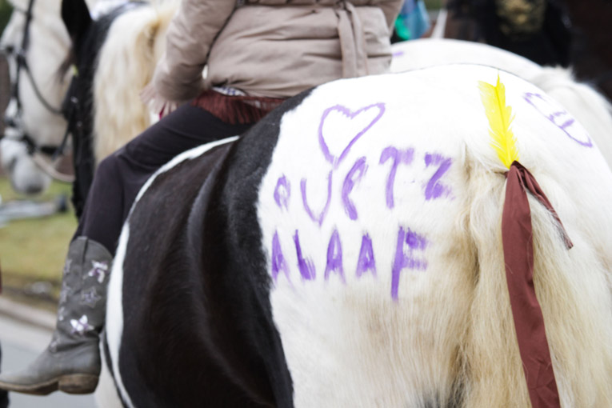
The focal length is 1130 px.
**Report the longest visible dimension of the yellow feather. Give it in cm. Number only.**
13

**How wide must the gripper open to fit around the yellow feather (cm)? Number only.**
4

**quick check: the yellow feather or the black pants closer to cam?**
yellow feather

